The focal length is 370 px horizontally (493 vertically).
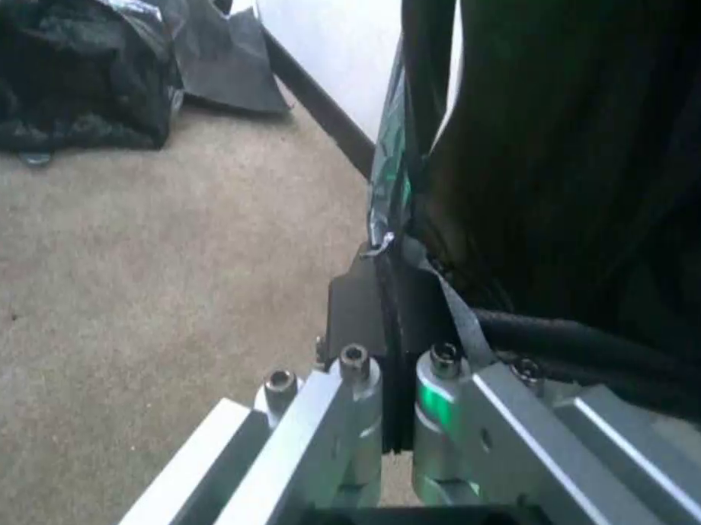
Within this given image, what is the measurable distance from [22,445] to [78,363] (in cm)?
6.3

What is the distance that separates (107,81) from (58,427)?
34.1 cm

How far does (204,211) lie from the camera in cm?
50.5

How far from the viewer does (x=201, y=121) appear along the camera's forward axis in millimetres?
618

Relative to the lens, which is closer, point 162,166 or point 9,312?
point 9,312

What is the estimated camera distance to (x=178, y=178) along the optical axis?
1.721 feet

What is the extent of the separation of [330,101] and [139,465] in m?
0.571

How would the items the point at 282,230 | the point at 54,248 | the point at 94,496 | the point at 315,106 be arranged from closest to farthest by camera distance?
the point at 94,496 → the point at 54,248 → the point at 282,230 → the point at 315,106

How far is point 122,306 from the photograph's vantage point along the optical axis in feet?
1.262

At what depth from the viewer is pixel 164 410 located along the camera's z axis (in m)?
0.341

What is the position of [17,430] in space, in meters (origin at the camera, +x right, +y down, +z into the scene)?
(-0.269, 0.102, 0.294)

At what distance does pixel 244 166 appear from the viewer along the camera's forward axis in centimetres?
59.3

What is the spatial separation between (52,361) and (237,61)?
0.595m

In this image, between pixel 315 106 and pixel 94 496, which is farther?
pixel 315 106

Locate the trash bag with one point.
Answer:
[558,138]

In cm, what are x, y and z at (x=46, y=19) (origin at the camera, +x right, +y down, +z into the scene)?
(-36.9, -22.1, 43.8)

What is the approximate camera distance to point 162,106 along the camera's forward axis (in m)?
0.538

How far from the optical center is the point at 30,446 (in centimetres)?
29.0
